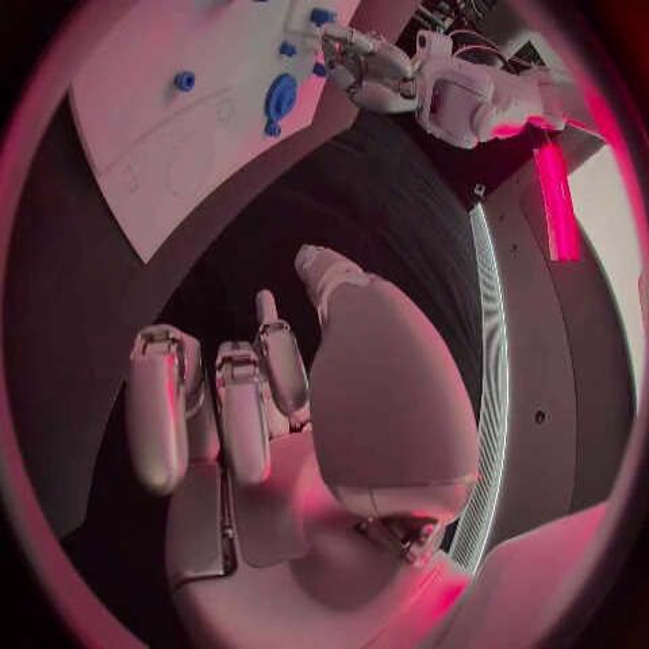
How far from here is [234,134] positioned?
171 millimetres

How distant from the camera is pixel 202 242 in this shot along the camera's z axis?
25.9cm

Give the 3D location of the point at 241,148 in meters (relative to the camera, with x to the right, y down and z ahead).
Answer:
(-0.109, -0.200, 0.199)

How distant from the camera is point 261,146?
0.774 ft

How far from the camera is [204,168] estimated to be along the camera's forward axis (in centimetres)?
16.5

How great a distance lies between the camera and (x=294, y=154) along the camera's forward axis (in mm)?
375

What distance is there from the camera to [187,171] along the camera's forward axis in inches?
5.62

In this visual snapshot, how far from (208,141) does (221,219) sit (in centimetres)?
14.1

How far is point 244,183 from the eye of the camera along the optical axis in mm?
277

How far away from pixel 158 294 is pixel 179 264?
0.05 metres

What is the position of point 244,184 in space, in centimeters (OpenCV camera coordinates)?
(-13.6, -20.3, 27.9)

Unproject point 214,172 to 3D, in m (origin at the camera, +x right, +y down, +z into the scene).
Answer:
(-0.136, -0.159, 0.184)

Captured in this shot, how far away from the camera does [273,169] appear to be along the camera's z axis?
13.46 inches

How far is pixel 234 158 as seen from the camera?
201 millimetres
